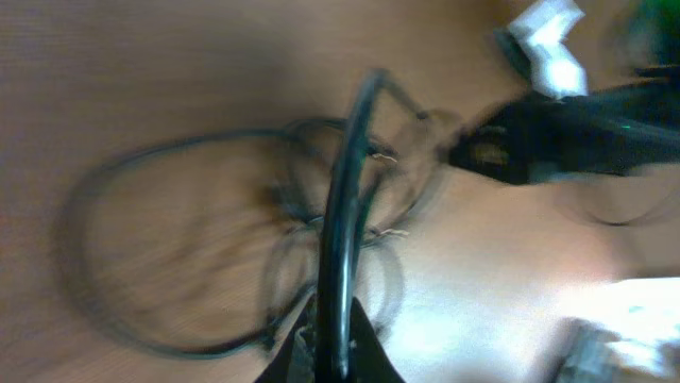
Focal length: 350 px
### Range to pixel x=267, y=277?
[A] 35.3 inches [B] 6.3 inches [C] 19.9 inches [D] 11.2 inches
[D] 11.2 inches

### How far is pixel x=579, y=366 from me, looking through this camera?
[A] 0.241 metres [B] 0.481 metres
[B] 0.481 metres

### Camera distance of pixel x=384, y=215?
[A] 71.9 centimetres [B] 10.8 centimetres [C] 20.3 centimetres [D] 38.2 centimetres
[D] 38.2 centimetres

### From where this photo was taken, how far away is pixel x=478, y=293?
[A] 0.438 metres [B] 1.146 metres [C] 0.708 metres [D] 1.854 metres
[A] 0.438 metres

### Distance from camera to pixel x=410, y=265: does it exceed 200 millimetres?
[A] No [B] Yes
[B] Yes

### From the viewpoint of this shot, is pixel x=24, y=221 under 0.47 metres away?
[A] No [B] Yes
[B] Yes

